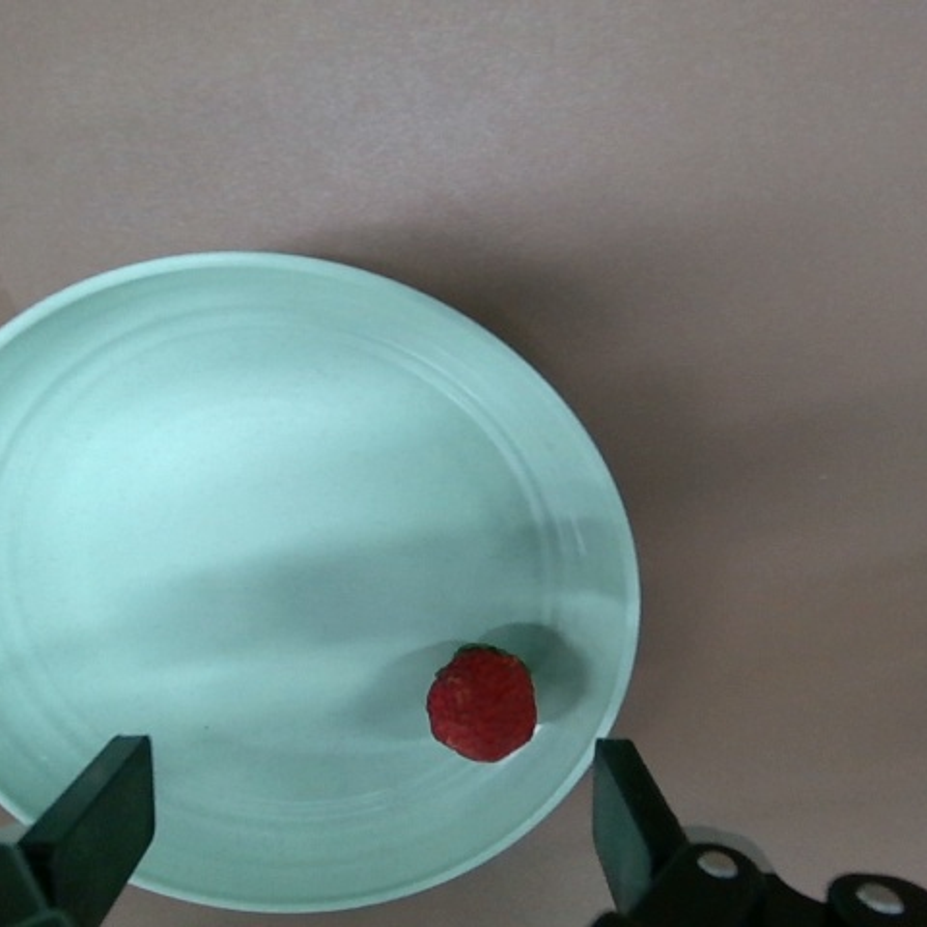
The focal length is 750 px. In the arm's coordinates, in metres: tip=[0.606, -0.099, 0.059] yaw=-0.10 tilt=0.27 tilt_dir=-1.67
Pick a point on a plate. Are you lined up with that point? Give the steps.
Plate: pixel (224, 503)
Spot straight below the gripper: (387, 609)
Error right in the picture ≈ -0.046 m
Error up in the picture ≈ 0.035 m
Picture right, in the arm's axes = (cos(yaw), sin(yaw)) = (cos(-0.10), sin(-0.10)) = (0.995, -0.100)
Picture up, in the arm's axes = (-sin(yaw), cos(yaw)) = (0.100, 0.995)
Move = error right × picture right + error up × picture up = -0.046 × (0.995, -0.100) + 0.035 × (0.100, 0.995) = (-0.042, 0.039) m
Goal = tip + move = (0.606, -0.099) + (-0.042, 0.039) = (0.564, -0.060) m
Distance to move = √((-0.042)² + 0.039²) = 0.057 m
Lined up (within 0.02 m)? 0.057 ≥ 0.02, so no
